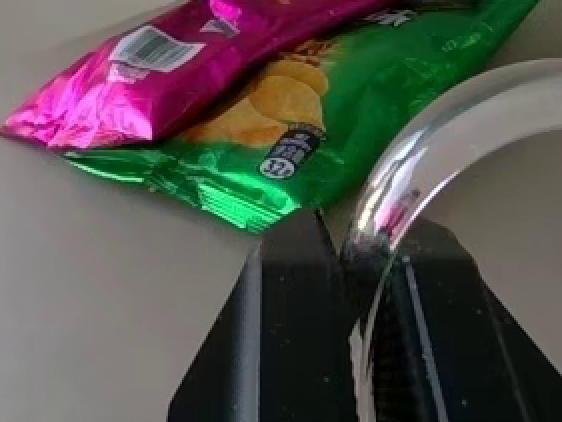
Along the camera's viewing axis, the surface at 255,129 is 11 inches out.
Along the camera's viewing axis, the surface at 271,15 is 13 inches out.
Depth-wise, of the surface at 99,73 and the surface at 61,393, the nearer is the surface at 61,393.
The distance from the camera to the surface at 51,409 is 9 inches.
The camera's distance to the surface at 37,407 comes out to 9 inches.
